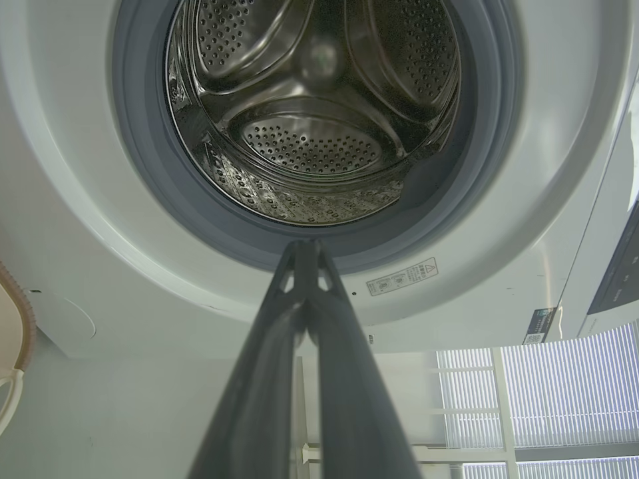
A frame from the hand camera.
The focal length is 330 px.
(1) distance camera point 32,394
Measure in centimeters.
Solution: 48 centimeters.
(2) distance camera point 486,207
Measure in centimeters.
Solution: 31 centimeters.
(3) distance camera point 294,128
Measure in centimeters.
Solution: 73 centimeters.
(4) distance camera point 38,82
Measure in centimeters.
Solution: 27 centimeters.
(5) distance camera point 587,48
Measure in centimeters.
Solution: 23 centimeters.
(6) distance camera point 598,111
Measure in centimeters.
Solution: 25 centimeters.
